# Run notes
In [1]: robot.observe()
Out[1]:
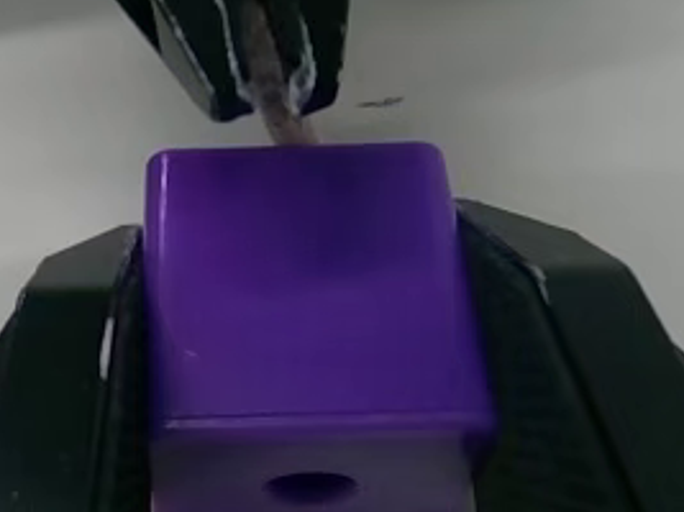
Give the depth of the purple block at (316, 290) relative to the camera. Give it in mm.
84 millimeters

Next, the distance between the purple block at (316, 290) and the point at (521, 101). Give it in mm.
57 millimeters

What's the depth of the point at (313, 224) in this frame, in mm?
87 millimeters

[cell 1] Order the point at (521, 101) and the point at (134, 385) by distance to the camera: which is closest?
The point at (134, 385)

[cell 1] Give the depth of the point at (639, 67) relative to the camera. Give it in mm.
133 millimeters

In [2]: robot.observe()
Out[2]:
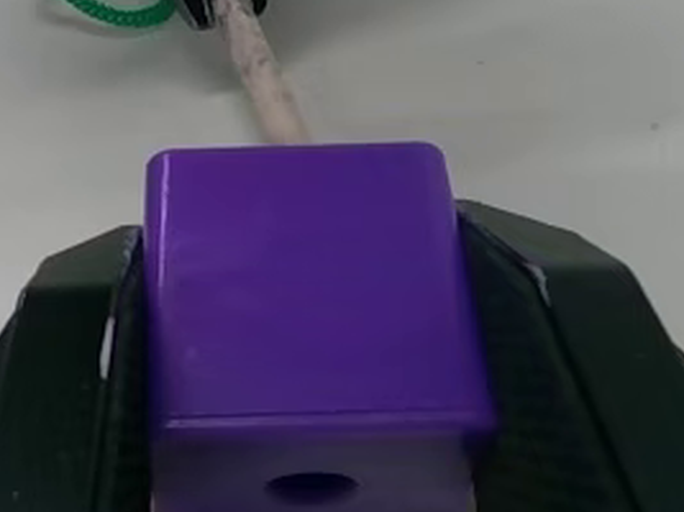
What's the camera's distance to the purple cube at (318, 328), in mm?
84 millimeters

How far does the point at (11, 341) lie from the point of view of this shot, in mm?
72 millimeters

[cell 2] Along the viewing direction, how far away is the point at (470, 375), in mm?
84 millimeters

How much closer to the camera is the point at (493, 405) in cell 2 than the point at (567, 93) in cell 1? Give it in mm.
48 millimeters

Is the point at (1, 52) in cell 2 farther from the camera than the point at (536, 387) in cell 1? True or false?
True

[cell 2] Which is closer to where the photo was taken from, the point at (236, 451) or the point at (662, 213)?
The point at (236, 451)

